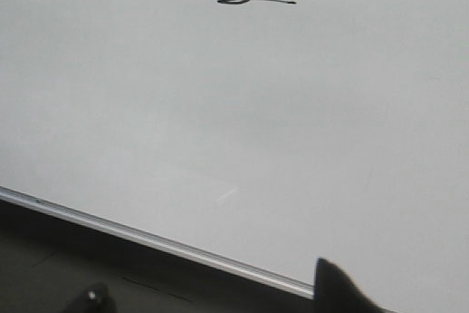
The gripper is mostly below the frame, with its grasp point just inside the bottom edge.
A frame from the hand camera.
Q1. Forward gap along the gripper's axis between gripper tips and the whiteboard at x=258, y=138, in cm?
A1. 33.8

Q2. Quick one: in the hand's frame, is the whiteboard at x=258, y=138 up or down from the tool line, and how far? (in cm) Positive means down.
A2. 3.8

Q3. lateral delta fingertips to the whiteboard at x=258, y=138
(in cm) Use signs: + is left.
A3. -4.5

